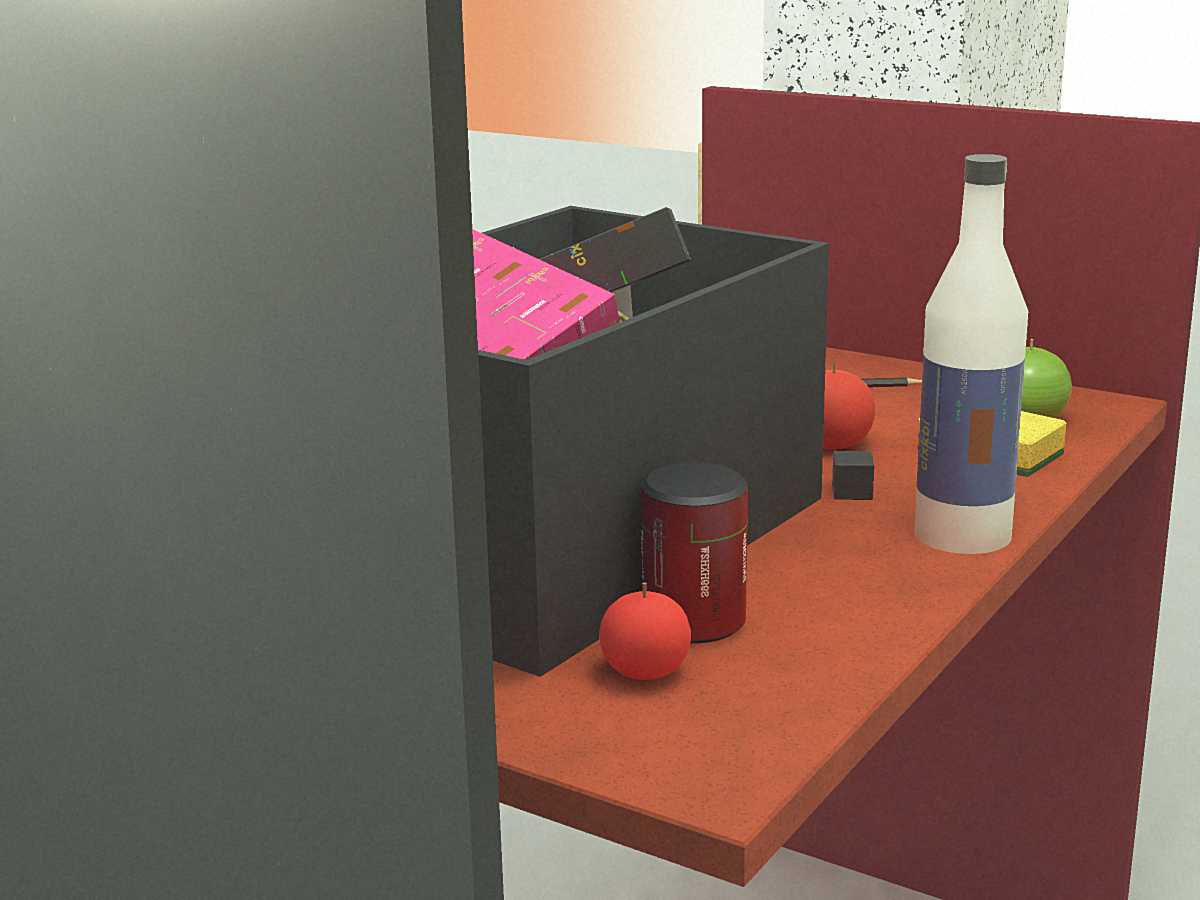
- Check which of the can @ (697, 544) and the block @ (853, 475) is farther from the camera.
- the block
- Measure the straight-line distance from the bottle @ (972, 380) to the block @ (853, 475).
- about 0.177 metres
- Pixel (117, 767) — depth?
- about 0.795 metres
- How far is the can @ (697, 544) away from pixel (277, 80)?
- about 0.595 metres
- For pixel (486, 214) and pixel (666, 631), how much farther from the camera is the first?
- about 4.287 metres
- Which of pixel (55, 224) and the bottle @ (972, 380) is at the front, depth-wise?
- pixel (55, 224)
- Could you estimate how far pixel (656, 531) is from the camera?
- about 1.147 metres
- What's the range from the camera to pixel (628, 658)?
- about 1.094 metres
